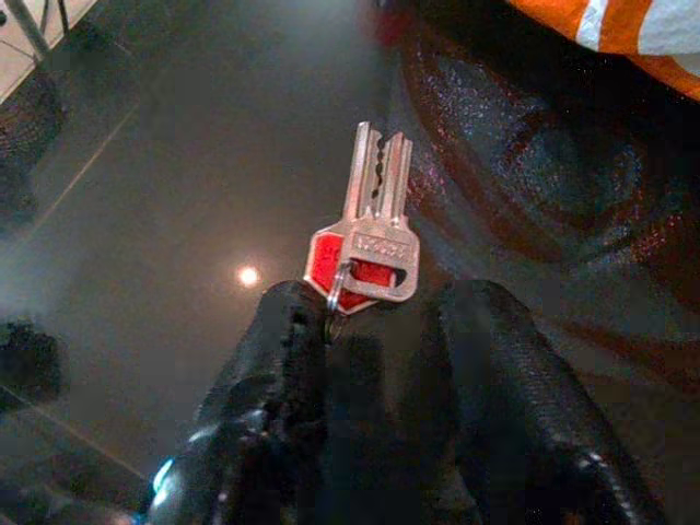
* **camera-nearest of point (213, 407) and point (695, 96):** point (213, 407)
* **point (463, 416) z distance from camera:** 7.6 centimeters
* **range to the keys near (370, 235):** 11.3 centimeters
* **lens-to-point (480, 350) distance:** 7.4 centimeters
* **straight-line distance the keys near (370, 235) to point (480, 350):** 4.8 centimeters
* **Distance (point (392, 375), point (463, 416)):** 3.7 centimeters
